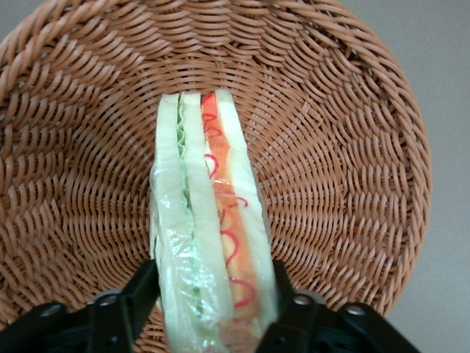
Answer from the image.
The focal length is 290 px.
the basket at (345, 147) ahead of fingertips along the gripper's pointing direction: 6.9 cm
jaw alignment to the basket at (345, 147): 9.7 cm right / 6.7 cm up
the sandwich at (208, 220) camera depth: 13.0 cm
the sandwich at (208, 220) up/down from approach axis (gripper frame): 3.9 cm up
